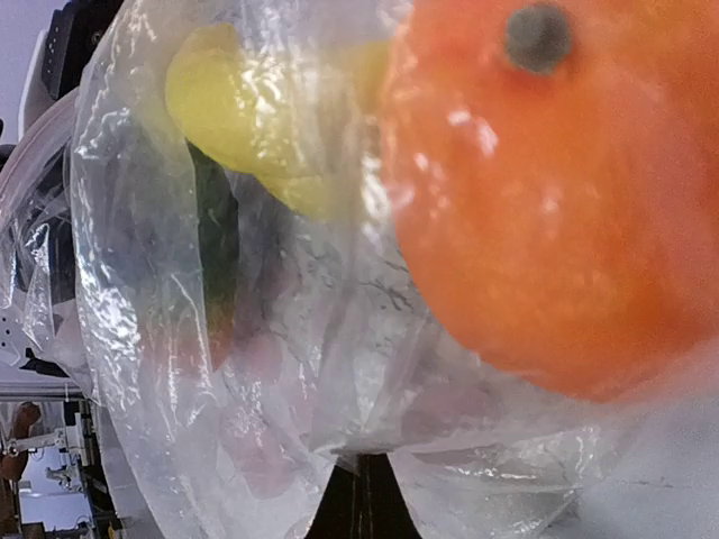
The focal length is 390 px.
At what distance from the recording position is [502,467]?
0.297ft

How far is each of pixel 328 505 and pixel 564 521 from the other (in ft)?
0.215

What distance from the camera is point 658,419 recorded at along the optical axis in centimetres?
6.5

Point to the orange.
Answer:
[551,190]

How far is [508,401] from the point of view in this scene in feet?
0.300

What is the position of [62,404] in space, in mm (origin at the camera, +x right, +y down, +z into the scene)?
(-1137, 545, 1170)

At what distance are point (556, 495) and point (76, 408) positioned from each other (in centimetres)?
166.0

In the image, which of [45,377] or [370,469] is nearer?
[370,469]

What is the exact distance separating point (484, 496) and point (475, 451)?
0.015 m

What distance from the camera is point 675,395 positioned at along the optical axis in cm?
6.3

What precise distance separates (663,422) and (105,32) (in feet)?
0.811

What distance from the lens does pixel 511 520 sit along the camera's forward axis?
3.40 inches

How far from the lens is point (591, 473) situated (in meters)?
0.075

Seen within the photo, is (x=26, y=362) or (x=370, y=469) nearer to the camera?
(x=370, y=469)

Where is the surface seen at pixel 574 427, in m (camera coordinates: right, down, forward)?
(0.056, 0.040, 0.080)

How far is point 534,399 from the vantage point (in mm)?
87

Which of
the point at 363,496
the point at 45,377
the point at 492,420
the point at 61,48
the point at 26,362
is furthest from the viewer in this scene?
the point at 45,377

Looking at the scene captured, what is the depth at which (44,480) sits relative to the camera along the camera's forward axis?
95.09 inches
